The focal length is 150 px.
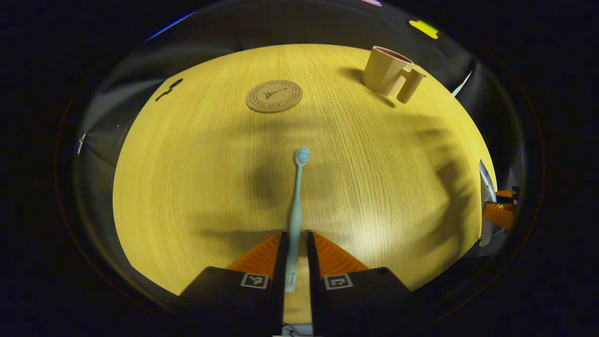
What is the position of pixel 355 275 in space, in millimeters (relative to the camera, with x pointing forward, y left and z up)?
(66, -35, -71)

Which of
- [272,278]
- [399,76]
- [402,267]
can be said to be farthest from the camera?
[399,76]

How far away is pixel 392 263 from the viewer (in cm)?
12.6

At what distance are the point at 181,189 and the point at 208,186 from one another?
0.05m

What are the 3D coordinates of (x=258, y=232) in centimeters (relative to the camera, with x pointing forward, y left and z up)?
(14.4, 4.3, -7.3)

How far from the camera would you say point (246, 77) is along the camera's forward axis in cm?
23.2

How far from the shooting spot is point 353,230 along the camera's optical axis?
14.3cm

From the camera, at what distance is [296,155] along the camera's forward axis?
170 millimetres

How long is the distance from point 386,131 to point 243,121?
0.682 feet

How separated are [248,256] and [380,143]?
0.684 feet

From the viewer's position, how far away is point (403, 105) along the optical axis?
20.5 cm

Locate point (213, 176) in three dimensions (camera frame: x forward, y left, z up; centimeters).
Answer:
(16.4, 10.6, -0.6)

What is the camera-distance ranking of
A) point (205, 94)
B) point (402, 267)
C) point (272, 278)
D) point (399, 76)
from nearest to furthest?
point (272, 278) → point (402, 267) → point (399, 76) → point (205, 94)

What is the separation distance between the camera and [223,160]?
172 millimetres

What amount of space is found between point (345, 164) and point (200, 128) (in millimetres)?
220

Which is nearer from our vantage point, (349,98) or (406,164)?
(406,164)

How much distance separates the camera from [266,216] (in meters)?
0.15

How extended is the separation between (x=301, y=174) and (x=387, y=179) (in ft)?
0.35

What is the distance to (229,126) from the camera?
0.621 ft

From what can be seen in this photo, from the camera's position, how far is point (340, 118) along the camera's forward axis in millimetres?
192

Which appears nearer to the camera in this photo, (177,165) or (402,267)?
(402,267)

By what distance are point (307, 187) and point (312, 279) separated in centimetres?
10.6
